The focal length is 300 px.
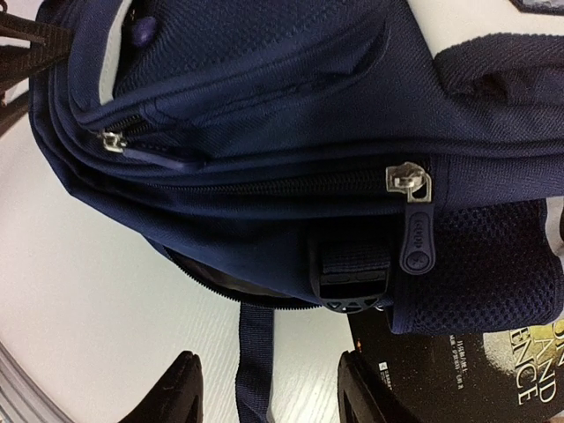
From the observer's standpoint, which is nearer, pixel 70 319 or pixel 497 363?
pixel 497 363

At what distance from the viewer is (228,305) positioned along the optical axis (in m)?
0.204

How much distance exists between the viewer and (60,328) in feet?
0.762

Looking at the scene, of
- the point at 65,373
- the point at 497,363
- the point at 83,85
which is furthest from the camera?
the point at 65,373

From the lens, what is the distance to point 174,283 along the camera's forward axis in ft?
0.712

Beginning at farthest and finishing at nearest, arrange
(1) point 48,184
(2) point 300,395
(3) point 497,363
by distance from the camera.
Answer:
(1) point 48,184 > (2) point 300,395 > (3) point 497,363

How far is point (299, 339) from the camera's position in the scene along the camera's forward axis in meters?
0.188

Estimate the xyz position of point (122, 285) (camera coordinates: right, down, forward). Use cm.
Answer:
(-12.7, 6.1, 22.7)

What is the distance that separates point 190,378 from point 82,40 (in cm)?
14.8

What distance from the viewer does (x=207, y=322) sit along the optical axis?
0.204m

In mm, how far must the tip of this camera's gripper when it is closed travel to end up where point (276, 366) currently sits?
106

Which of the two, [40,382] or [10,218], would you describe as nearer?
[40,382]

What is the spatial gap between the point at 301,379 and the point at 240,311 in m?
0.062

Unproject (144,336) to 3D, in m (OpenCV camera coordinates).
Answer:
(-0.104, 0.098, 0.212)

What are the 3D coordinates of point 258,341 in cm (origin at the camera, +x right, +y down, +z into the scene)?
(-1.1, 8.6, 19.0)

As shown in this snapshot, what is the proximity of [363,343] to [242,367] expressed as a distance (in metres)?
0.082

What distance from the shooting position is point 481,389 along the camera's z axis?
13.5 centimetres

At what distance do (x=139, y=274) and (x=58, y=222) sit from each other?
0.130m

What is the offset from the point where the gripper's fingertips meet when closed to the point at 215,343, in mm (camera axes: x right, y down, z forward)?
(-45, 41, 105)

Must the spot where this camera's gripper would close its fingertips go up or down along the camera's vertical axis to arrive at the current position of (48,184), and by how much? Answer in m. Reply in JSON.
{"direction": "up", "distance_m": 0.083}

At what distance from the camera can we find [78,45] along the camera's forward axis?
4.20 inches

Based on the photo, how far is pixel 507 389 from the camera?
0.426 ft

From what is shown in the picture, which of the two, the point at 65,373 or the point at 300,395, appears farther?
the point at 65,373

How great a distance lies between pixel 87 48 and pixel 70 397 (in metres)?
0.301

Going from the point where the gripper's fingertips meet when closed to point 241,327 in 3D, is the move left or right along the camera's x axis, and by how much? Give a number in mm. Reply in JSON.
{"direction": "left", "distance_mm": 26}

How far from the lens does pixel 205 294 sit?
0.687ft

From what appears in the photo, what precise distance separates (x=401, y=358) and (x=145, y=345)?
18.6 centimetres
